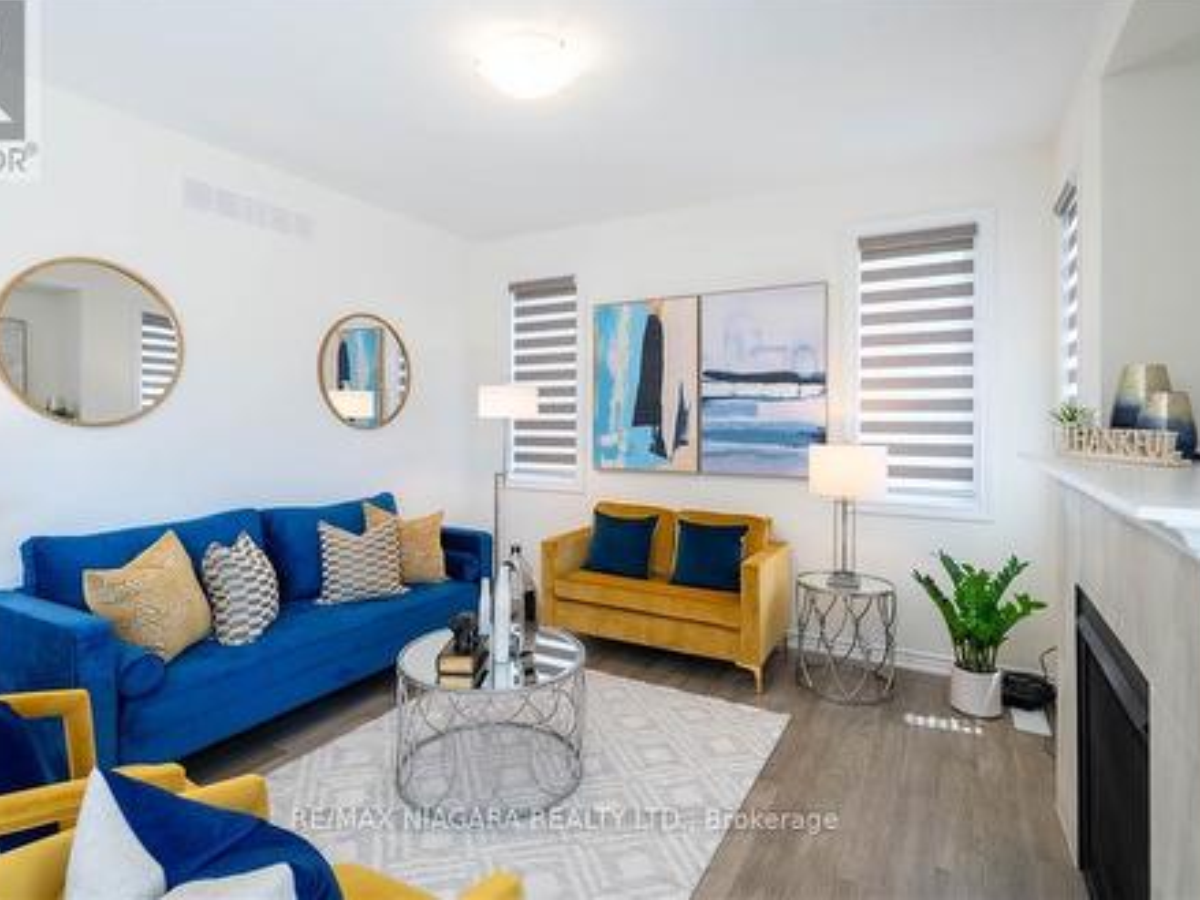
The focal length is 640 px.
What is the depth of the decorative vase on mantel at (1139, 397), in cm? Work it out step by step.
Edges: (1137, 363), (1137, 428)
Real size ~ 17.9 cm
Size in the image = 428 - 363 = 65 px
Distance from the camera = focal length * real size / size in the image = 640 * 17.9 / 65 = 176.2 cm
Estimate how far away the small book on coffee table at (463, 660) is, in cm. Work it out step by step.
Edges: (436, 660), (485, 660)
Real size ~ 17.6 cm
Size in the image = 485 - 436 = 49 px
Distance from the camera = focal length * real size / size in the image = 640 * 17.6 / 49 = 229.9 cm
